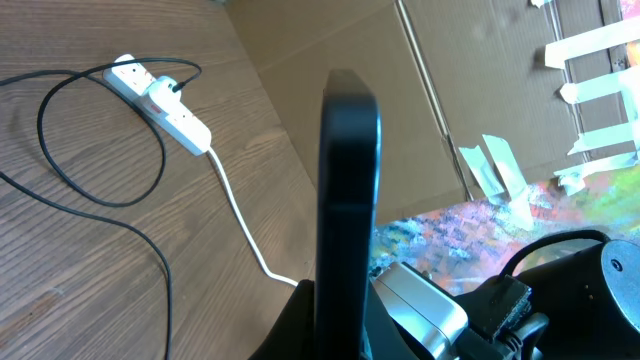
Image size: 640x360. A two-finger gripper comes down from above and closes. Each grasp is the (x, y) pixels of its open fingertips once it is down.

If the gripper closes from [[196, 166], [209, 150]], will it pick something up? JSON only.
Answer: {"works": false, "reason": "slips"}

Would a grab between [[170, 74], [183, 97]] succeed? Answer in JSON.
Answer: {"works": true}

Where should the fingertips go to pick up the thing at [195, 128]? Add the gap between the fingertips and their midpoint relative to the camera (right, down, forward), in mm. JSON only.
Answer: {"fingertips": [[171, 71], [186, 99]], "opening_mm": 49, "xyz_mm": [-236, -158, 540]}

